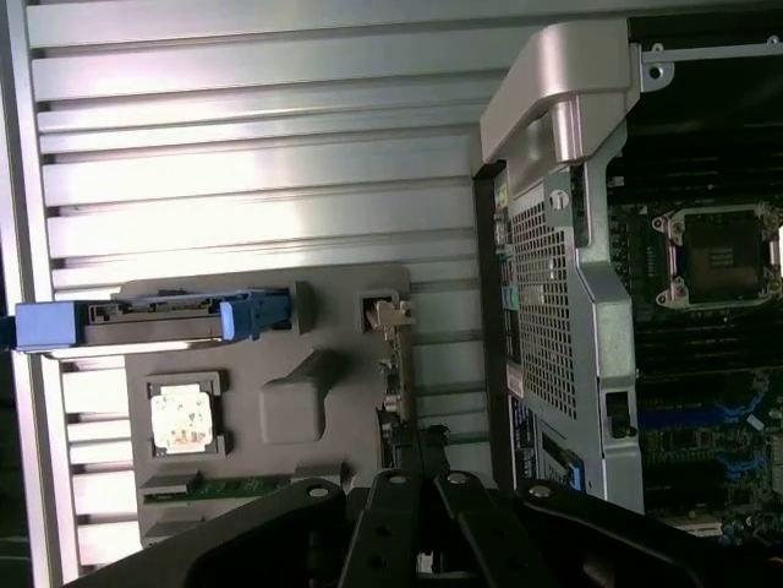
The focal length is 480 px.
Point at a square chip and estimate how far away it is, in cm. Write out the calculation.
Location: (722, 254)
Edge pixels: (718, 213), (724, 300)
Size in the image = √((724 − 718)² + (300 − 213)²) = 87 px
Physical size ≈ 6.4 cm
Depth = focal length × physical size / size in the image = 480 × 6.4 / 87 = 35.3 cm
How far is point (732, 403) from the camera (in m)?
0.36
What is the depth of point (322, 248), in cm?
36.9
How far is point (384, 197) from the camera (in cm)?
36.8
